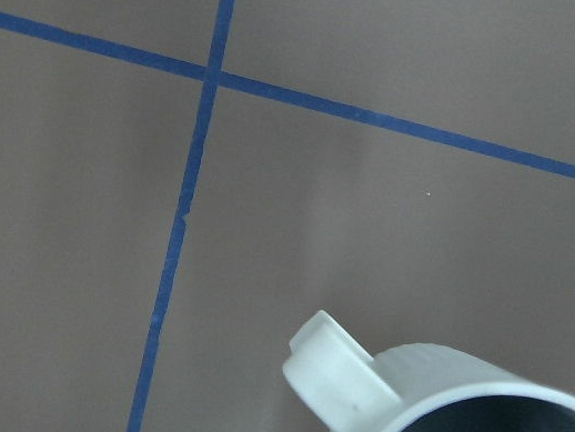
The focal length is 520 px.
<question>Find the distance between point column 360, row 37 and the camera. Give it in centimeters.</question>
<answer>Around 36.9 centimeters.</answer>
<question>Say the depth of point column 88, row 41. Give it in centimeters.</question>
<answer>Around 34.8 centimeters.</answer>
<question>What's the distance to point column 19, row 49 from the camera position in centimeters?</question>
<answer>Around 34.4 centimeters.</answer>
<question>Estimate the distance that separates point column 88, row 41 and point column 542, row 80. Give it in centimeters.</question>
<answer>Around 33.2 centimeters.</answer>
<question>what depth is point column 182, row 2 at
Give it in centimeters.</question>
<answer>Around 35.0 centimeters.</answer>
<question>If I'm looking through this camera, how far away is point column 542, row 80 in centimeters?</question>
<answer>Around 39.2 centimeters.</answer>
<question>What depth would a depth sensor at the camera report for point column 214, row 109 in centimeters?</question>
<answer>Around 36.7 centimeters.</answer>
